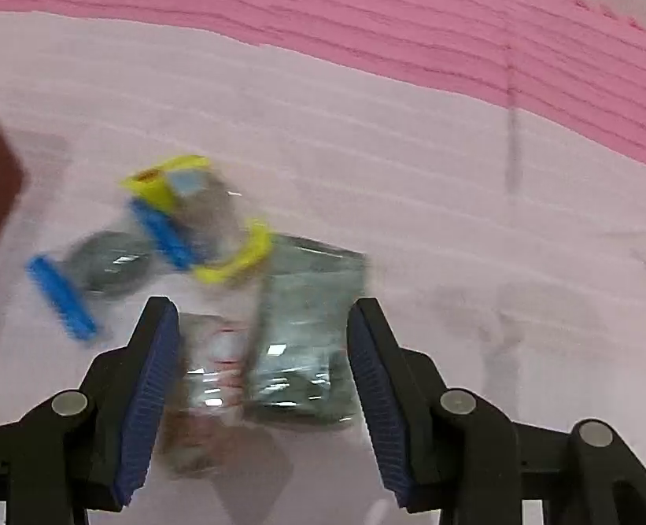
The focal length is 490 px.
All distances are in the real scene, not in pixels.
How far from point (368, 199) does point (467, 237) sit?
0.047 m

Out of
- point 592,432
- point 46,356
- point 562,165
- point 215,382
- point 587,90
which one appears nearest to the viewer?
point 592,432

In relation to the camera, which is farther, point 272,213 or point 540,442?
point 272,213

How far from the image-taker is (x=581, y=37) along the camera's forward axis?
0.926 ft

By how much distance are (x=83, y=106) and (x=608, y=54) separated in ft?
1.119

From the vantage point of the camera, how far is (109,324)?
0.560 feet

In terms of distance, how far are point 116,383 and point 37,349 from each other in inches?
4.26

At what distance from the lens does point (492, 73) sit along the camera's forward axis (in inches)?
9.99

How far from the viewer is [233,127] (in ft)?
0.710

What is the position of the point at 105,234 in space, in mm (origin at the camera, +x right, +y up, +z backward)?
(-81, 9, -169)

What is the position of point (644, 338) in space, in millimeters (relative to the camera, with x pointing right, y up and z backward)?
(154, -42, -194)

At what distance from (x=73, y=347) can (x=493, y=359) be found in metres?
0.162

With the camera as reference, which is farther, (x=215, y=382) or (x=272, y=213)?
(x=272, y=213)

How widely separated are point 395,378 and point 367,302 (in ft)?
0.088

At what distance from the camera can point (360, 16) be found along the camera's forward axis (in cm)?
26.5

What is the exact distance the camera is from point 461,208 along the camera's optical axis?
0.695 ft

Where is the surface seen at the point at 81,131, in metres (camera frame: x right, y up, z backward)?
(-0.115, 0.060, -0.206)

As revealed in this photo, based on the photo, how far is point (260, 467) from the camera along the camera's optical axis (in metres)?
0.158

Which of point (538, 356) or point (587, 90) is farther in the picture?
point (587, 90)

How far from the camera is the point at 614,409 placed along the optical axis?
17.8cm

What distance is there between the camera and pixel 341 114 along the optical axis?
22.7 centimetres

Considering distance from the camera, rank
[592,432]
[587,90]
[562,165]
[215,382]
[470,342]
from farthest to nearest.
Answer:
[587,90]
[562,165]
[470,342]
[215,382]
[592,432]

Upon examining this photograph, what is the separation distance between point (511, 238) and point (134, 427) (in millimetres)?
180
